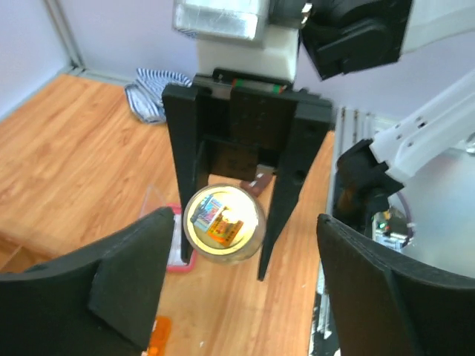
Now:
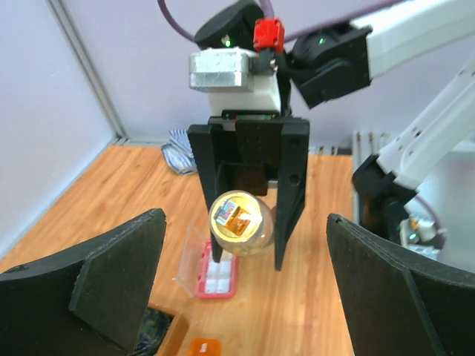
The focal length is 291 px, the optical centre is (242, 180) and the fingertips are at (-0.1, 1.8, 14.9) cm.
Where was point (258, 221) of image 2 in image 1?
[251, 229]
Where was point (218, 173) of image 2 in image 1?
[199, 154]
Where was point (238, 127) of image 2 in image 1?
[235, 96]
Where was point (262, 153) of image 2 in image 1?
[260, 134]
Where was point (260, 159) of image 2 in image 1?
[256, 141]
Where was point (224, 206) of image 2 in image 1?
[206, 205]
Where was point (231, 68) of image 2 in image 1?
[243, 7]
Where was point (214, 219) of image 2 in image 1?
[191, 222]
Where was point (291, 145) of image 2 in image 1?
[304, 133]
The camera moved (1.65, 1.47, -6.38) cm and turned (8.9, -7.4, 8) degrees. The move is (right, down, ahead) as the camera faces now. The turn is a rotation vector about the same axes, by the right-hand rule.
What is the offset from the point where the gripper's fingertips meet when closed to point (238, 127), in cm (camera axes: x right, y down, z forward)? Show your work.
In image 1: (235, 96)
Lens distortion: small
Corrected for the turn = (235, 96) rotated by (-8.9, 7.4, -8) degrees = (264, 142)
Disparity in x = 264 - 238 = 26 px
Pixels from centre = 264 - 242 = 22 px
Depth = (focal length × move right - pixels from centre × move ahead) / disparity = (291 × 1.65 - 22 × (-6.38)) / 26 = (480.15 - (-140.36)) / 26 = 620.51 / 26 = 23.9 cm
Right of the camera = (x - centre x) × depth / focal length = (238 - 242) × 23.9 / 291 = -0.3 cm
Down from the camera = (y - centre y) × depth / focal length = (127 - 180) × 23.9 / 291 = -4.4 cm
From the fingertips = (right, down, depth) - fingertips = (-0.3, -4.4, 23.9) - (-0.1, 1.8, 14.9) = (-0.2, -6.2, 9.0) cm
Would the fingertips close on that exact spot? no
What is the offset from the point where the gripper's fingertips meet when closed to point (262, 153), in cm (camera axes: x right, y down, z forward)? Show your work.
In image 1: (260, 134)
Lens distortion: small
Corrected for the turn = (260, 134) rotated by (-8.9, 7.4, -8) degrees = (294, 174)
Disparity in x = 294 - 262 = 32 px
Pixels from centre = 294 - 242 = 52 px
Depth = (focal length × move right - pixels from centre × move ahead) / disparity = (291 × 1.65 - 52 × (-6.38)) / 32 = (480.15 - (-331.76)) / 32 = 811.91 / 32 = 25.4 cm
Right of the camera = (x - centre x) × depth / focal length = (262 - 242) × 25.4 / 291 = 1.7 cm
Down from the camera = (y - centre y) × depth / focal length = (153 - 180) × 25.4 / 291 = -2.4 cm
From the fingertips = (right, down, depth) - fingertips = (1.7, -2.4, 25.4) - (-0.1, 1.8, 14.9) = (1.8, -4.2, 10.5) cm
Would the fingertips close on that exact spot? no
